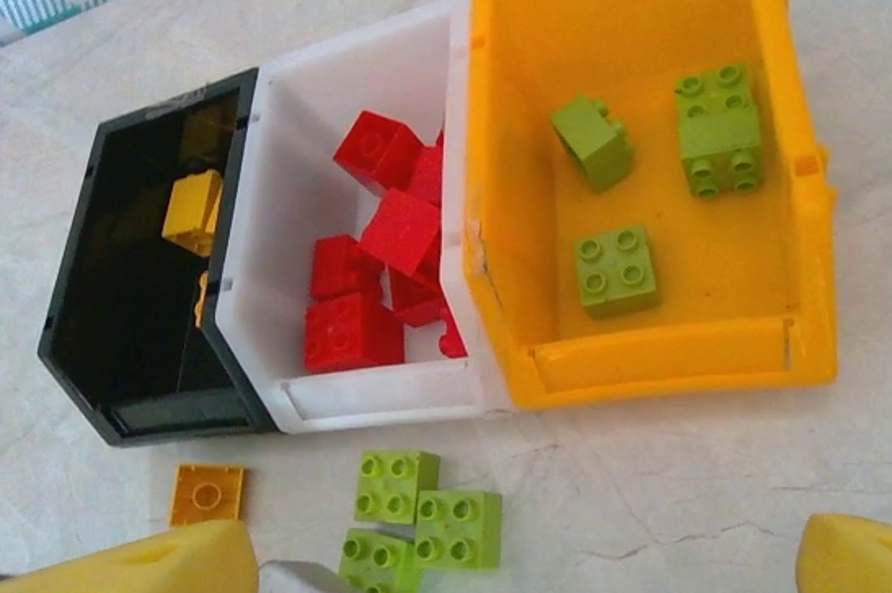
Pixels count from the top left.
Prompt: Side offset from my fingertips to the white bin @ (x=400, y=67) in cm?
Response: Close to 5.8 cm to the left.

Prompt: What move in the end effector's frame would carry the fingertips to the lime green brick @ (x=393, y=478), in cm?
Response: The hand-frame displacement from the fingertips to the lime green brick @ (x=393, y=478) is 5.6 cm to the left, 12.1 cm down and 15.5 cm forward.

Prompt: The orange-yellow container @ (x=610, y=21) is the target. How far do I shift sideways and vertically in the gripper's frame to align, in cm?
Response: You'd move 4.0 cm to the right and 6.2 cm up.

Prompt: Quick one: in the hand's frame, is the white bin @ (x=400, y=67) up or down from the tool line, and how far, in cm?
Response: For the arm to point straight at the white bin @ (x=400, y=67), its up/down shift in the tool frame is 4.1 cm up.

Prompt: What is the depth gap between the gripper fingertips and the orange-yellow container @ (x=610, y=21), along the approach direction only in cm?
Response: I'd say 24.2 cm.

